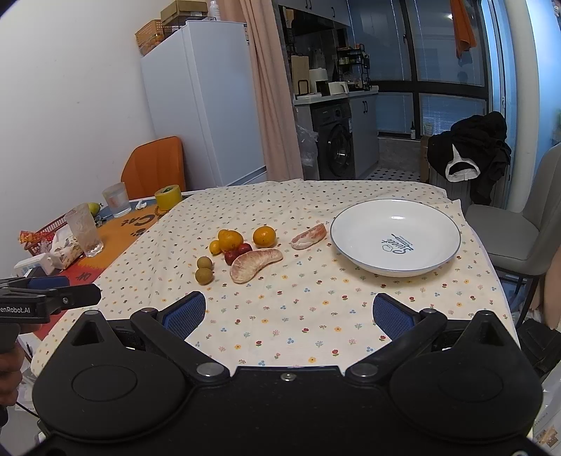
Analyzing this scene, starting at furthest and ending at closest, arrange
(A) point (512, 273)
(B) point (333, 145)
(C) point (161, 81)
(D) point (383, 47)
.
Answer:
(D) point (383, 47) > (B) point (333, 145) > (C) point (161, 81) > (A) point (512, 273)

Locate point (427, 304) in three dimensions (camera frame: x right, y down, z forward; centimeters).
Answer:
(17.7, 9.2, 29.1)

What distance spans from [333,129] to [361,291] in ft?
5.921

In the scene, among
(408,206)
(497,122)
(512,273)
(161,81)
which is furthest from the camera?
(161,81)

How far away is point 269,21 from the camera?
1114 millimetres

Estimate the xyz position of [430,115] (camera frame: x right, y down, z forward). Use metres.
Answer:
(1.513, -1.246, 2.309)

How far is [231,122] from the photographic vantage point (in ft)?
3.933

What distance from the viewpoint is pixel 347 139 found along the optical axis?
6.941 ft

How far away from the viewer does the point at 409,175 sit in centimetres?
253.4

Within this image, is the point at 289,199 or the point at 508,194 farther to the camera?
the point at 508,194

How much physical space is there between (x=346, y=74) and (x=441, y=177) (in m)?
2.077

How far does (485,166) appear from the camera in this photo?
921mm

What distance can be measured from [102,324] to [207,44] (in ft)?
4.295

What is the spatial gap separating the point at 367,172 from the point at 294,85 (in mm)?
1320

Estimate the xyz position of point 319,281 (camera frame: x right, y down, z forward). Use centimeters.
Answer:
(4.4, 6.9, 36.5)

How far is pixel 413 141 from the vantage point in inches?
96.51

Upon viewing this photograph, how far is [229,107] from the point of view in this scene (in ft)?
3.812

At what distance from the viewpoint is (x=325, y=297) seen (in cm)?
33.8

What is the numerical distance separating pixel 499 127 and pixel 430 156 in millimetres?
425

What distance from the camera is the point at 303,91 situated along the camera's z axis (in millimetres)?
1732

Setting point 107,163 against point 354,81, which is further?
point 354,81

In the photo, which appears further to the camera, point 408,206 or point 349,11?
point 349,11

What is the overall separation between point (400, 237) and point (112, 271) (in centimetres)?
56.6
